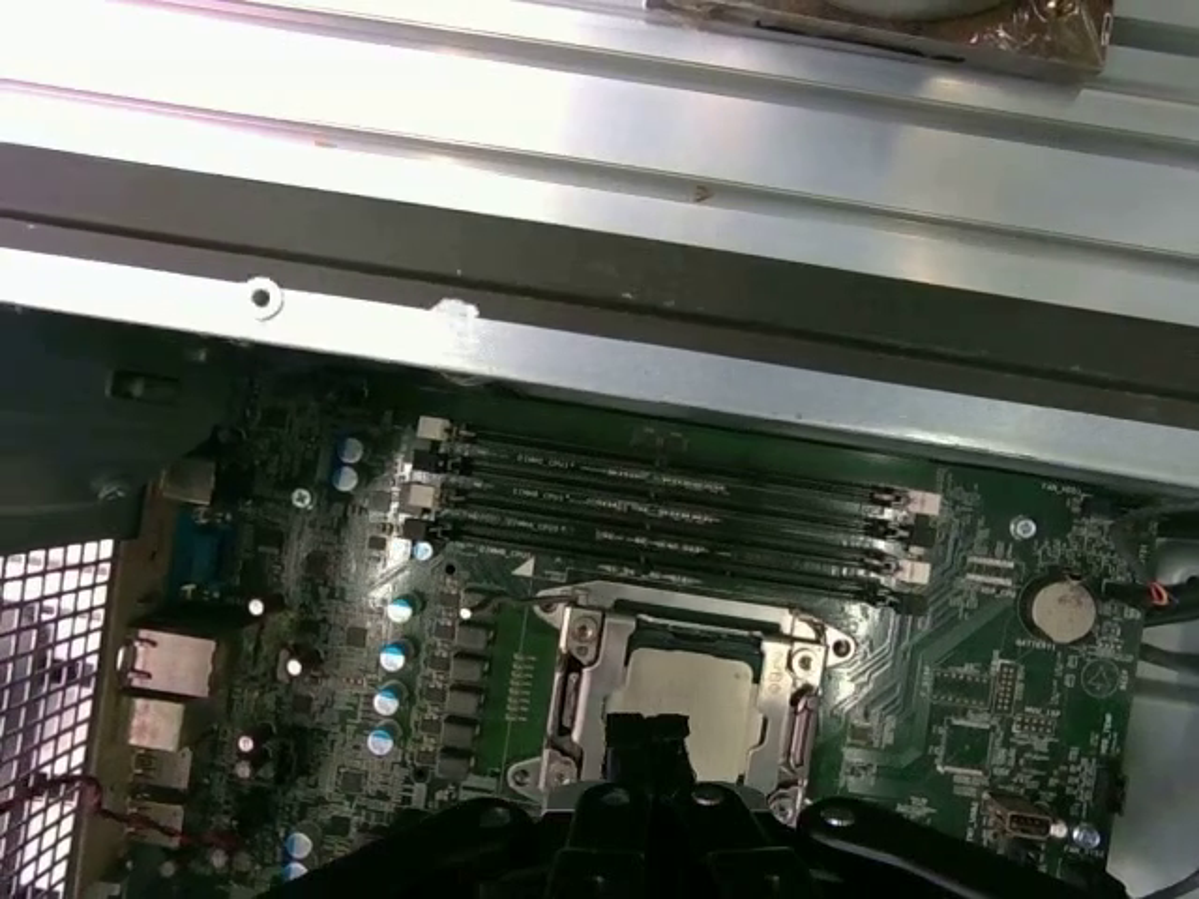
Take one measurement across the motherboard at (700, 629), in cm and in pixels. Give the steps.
Actual size ≈ 30.5 cm
Opposite edges: (137, 635), (1141, 626)
Size in pixels = √((1141 − 137)² + (635 − 626)²) = 1004 px
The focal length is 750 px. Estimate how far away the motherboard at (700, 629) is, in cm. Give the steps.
Depth = focal length × actual size ÷ size in pixels = 750 × 30.5 ÷ 1004 = 22.8 cm
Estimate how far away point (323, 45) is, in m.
0.258
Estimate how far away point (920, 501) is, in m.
0.219
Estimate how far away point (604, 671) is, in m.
0.228
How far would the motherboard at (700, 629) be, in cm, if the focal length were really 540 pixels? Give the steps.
Depth = focal length × actual size ÷ size in pixels = 540 × 30.5 ÷ 1004 = 16.4 cm
